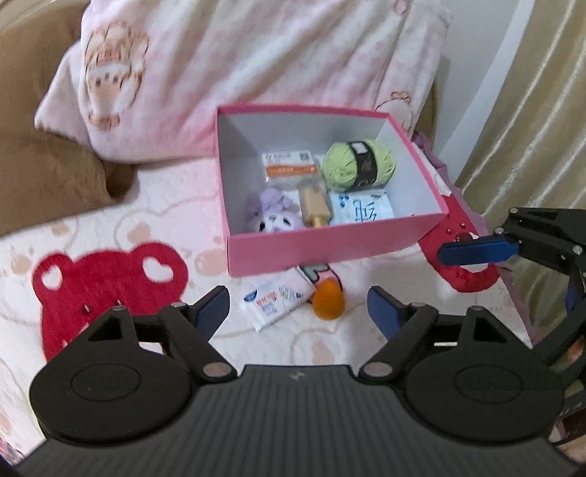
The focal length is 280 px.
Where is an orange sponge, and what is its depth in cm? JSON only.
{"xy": [328, 302], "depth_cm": 32.4}
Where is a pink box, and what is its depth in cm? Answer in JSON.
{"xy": [249, 131], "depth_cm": 37.9}
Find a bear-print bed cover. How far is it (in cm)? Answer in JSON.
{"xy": [147, 252], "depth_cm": 32.8}
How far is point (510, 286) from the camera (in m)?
0.417
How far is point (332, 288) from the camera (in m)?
0.332
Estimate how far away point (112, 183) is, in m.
0.341
